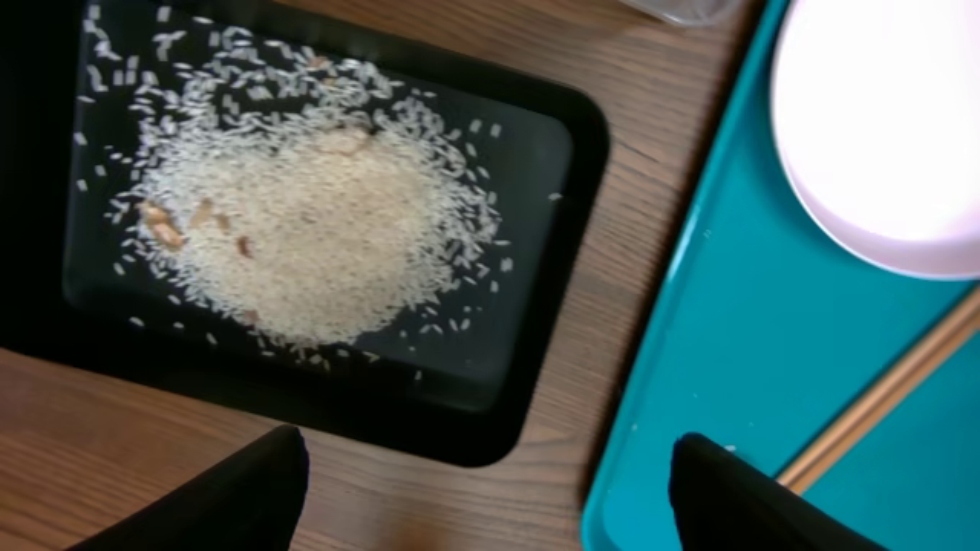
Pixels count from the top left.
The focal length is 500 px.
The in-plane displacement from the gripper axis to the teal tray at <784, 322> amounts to 15.8 centimetres to the right and 6.7 centimetres down.
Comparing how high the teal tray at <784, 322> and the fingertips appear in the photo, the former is higher.
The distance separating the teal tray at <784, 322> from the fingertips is 23.4 centimetres.
